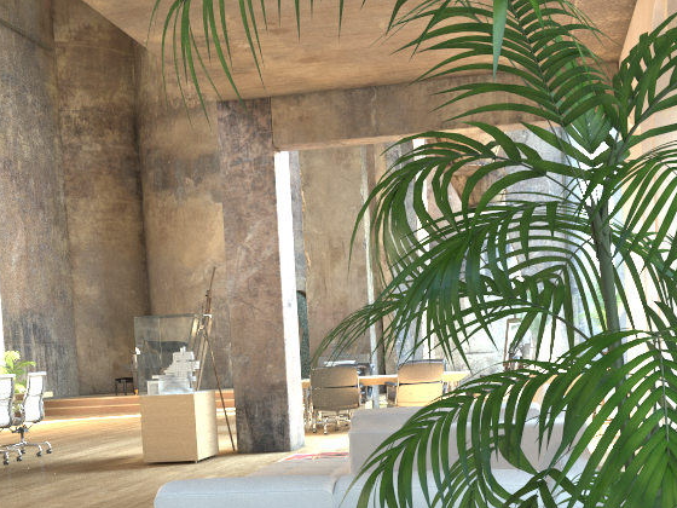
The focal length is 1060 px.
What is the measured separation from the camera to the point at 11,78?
24.8 m

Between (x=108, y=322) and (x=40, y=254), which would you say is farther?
(x=108, y=322)

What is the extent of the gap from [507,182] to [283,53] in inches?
340

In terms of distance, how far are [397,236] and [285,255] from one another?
33.0 ft

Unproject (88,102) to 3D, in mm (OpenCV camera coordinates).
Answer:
(-6215, -3701, 27405)

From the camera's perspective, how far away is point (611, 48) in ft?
35.3

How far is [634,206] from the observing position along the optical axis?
4.99ft

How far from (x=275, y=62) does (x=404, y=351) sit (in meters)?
7.99

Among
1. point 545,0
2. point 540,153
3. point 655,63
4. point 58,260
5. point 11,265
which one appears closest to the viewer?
point 545,0

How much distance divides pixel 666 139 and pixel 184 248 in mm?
18940

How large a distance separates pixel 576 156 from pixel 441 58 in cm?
920

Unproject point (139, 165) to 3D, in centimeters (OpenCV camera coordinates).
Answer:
(-516, -225, 2829)

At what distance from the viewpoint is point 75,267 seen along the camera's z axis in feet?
87.9

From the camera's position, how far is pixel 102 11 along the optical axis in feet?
28.9

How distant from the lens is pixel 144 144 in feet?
90.1

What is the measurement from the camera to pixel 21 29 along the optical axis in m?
25.5

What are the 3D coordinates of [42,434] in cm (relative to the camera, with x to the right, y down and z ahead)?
(-477, 290, 1690)

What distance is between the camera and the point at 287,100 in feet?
38.8

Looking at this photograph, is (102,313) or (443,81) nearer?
(443,81)

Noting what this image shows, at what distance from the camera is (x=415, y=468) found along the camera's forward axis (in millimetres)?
5951

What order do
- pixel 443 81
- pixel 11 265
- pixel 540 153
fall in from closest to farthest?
pixel 443 81 < pixel 540 153 < pixel 11 265

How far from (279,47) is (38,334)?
16297 millimetres

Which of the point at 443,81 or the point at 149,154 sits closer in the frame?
the point at 443,81
